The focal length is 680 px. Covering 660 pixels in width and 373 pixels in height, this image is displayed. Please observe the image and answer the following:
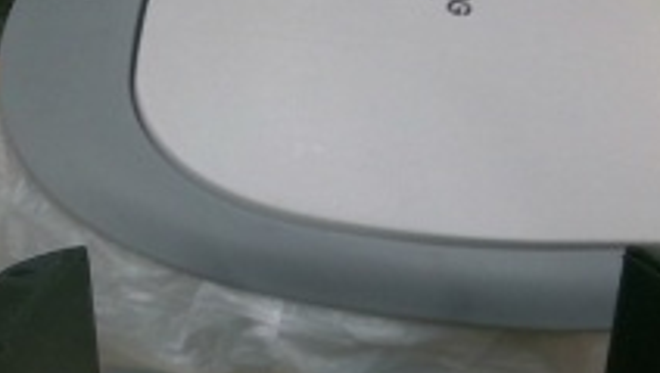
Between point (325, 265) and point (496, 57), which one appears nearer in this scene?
point (325, 265)

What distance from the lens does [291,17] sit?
0.17m

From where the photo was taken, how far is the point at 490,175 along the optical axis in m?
0.14

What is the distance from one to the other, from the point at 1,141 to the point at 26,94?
0.01 metres

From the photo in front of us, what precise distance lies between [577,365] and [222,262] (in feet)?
0.26

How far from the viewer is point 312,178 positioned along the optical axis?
0.14m

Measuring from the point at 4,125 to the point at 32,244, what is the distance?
3.1 cm

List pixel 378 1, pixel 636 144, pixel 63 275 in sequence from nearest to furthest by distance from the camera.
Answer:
pixel 63 275 → pixel 636 144 → pixel 378 1

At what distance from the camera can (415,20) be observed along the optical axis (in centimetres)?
17.3

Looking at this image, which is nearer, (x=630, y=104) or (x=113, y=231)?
(x=113, y=231)

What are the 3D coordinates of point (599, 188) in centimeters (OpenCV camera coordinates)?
(5.6, 0.1, 14.5)

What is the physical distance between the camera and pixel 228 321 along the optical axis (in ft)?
0.43

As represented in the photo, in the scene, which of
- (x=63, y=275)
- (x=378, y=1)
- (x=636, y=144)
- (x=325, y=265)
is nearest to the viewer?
(x=63, y=275)

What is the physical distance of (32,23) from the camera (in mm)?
171

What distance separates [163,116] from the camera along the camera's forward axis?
147 millimetres

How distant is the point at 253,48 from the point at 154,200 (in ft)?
0.16

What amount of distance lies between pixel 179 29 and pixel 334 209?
6.5 centimetres

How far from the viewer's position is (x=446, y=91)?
6.23 inches

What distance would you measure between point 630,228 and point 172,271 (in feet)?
0.30

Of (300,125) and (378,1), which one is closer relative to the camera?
(300,125)

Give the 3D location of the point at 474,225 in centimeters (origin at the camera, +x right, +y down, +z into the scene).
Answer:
(2.8, 0.8, 13.5)

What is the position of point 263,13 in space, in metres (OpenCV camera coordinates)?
(-0.017, -0.043, 0.172)

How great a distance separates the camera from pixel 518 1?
18.2 cm
